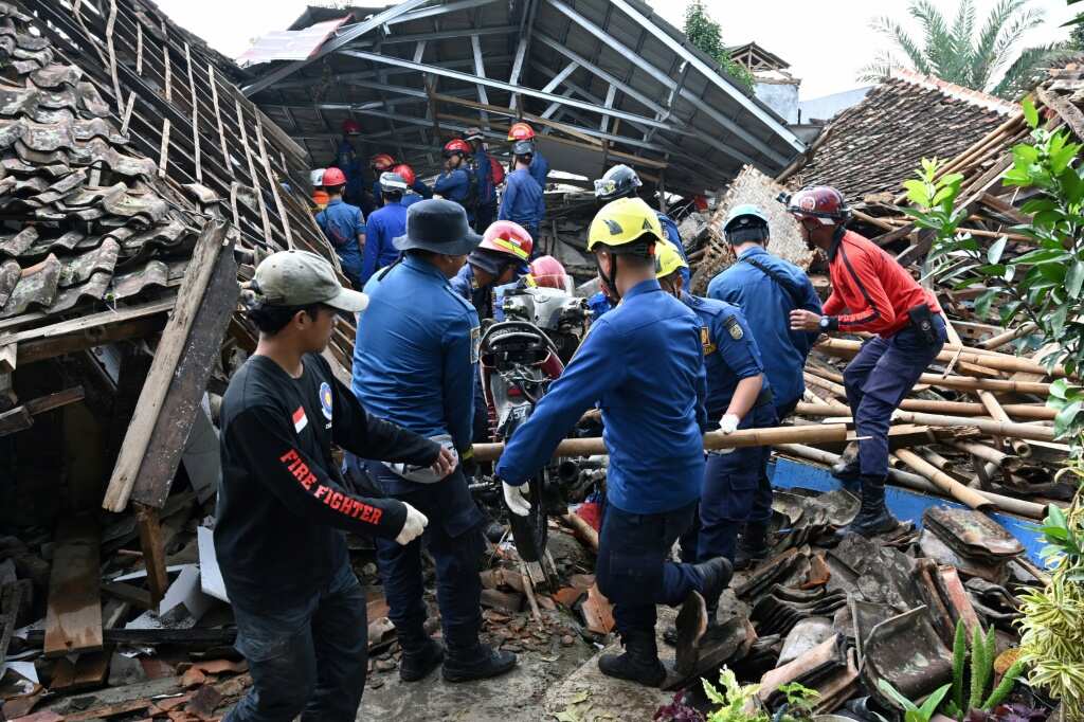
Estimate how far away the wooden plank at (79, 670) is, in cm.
416.4
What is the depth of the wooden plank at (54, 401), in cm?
407.8
